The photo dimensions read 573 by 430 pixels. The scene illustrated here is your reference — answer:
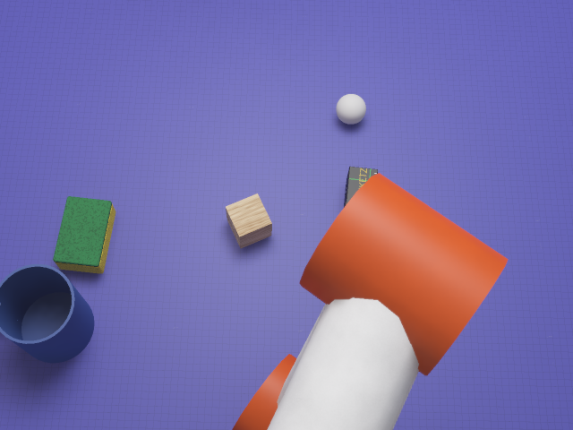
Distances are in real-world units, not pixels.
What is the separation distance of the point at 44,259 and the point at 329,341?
567 mm

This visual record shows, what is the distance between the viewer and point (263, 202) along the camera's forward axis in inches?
39.92

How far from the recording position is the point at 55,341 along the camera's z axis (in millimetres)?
856

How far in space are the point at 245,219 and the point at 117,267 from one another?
0.17 meters

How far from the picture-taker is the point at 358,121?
3.412 ft

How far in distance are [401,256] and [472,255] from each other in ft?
0.16

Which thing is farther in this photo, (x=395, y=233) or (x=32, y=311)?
(x=32, y=311)

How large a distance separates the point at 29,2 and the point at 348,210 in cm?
78.4

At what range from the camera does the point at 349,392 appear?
502 millimetres

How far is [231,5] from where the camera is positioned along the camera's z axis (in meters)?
1.12

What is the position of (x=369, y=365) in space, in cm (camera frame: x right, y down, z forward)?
(5.3, 9.6, 50.5)

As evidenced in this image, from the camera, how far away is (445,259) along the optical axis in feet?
1.67

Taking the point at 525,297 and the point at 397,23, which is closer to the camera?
the point at 525,297

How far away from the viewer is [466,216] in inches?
39.90

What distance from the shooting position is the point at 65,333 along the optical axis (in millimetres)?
859

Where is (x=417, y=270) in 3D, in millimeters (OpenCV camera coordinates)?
(84, 35, 505)

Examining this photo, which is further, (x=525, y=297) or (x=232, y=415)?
(x=525, y=297)

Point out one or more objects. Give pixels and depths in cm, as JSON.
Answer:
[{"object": "block", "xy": [249, 220], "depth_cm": 95.8}, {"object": "sponge", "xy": [84, 235], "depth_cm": 95.6}]
